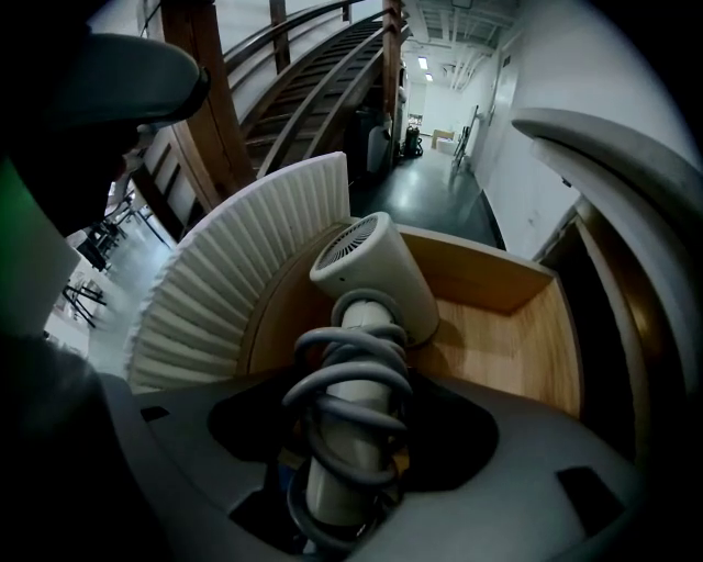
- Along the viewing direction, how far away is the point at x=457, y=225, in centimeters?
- I'd estimate 117.6 centimeters.
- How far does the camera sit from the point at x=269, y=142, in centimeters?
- Close to 93.7 centimeters.
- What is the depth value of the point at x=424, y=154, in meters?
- About 2.852 meters.
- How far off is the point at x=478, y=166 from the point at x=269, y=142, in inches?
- About 111.5 inches.
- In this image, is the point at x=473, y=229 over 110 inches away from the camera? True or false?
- false
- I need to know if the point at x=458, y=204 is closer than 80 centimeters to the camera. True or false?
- false
